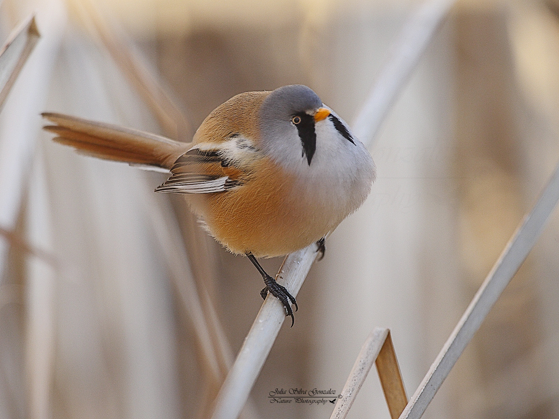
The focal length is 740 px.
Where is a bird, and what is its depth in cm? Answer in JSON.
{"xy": [248, 170], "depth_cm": 24.9}
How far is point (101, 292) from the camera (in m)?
0.34
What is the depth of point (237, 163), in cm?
25.1
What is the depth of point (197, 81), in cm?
31.8
